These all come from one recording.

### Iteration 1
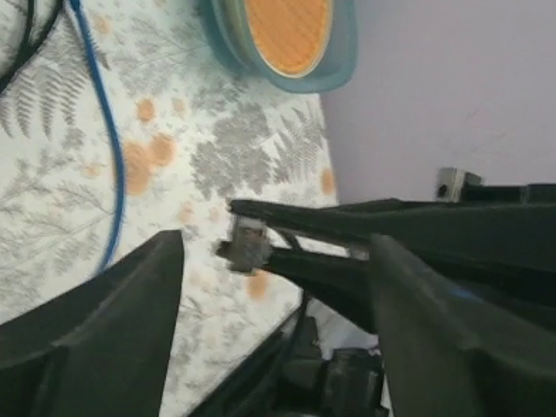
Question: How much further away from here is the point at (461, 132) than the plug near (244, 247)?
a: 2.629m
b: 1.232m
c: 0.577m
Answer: c: 0.577m


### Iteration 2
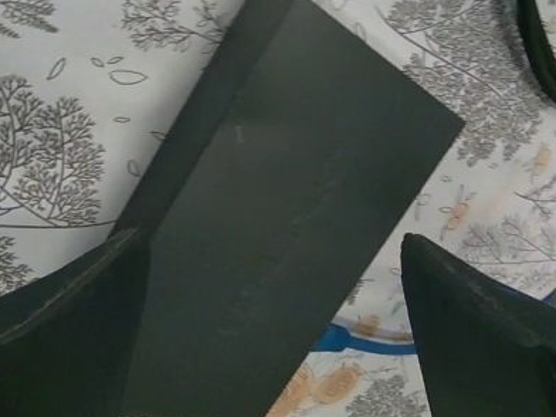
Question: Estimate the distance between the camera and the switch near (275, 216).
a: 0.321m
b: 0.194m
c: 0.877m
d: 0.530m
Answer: b: 0.194m

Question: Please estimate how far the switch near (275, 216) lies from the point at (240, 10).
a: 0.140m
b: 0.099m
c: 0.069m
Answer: c: 0.069m


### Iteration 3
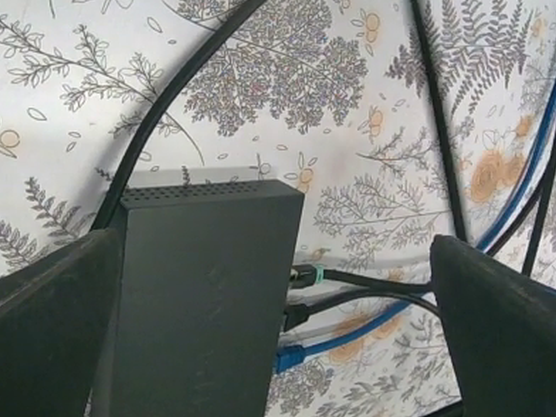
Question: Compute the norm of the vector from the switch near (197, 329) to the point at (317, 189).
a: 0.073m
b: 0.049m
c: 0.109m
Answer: c: 0.109m

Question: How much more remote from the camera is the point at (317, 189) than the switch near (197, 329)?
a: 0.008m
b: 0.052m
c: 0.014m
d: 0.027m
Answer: b: 0.052m

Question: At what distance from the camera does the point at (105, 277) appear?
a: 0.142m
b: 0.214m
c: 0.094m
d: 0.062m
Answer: a: 0.142m

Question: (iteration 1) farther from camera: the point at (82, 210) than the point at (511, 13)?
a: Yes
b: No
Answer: b: No

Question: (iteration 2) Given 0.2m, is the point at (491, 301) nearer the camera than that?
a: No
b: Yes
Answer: b: Yes


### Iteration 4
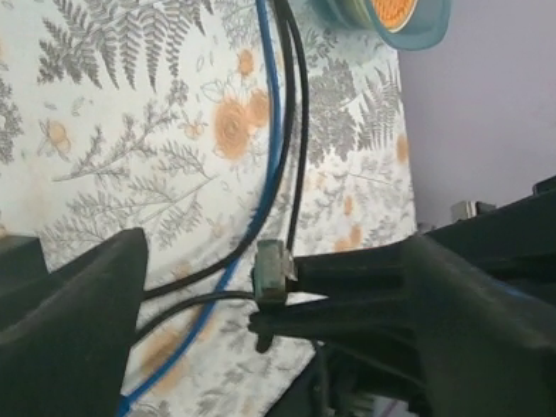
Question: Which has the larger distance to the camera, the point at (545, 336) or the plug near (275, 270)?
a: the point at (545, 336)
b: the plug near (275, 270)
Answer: b: the plug near (275, 270)

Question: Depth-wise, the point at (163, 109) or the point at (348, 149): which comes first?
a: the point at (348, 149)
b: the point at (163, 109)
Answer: b: the point at (163, 109)

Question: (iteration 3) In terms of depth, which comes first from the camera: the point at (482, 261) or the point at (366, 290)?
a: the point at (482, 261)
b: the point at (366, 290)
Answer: a: the point at (482, 261)

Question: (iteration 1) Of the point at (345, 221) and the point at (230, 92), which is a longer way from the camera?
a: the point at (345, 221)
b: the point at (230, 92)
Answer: b: the point at (230, 92)

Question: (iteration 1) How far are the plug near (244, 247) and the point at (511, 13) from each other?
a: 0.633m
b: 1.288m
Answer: a: 0.633m

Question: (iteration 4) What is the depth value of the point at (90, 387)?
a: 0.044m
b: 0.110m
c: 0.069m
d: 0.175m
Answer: b: 0.110m

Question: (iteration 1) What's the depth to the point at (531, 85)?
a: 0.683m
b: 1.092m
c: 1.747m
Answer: a: 0.683m

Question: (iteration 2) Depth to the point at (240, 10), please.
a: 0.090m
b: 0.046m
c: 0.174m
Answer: c: 0.174m

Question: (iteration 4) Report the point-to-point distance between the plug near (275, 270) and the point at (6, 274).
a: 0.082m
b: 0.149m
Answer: b: 0.149m

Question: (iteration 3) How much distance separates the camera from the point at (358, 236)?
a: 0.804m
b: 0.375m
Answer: b: 0.375m

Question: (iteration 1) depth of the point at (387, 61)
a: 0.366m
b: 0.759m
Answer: b: 0.759m

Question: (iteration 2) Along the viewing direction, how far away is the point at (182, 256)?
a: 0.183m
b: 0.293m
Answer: a: 0.183m

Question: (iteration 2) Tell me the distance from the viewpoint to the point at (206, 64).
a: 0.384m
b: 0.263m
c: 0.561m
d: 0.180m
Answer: d: 0.180m

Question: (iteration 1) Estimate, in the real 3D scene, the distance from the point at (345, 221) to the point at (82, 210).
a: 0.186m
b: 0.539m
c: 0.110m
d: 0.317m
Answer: d: 0.317m

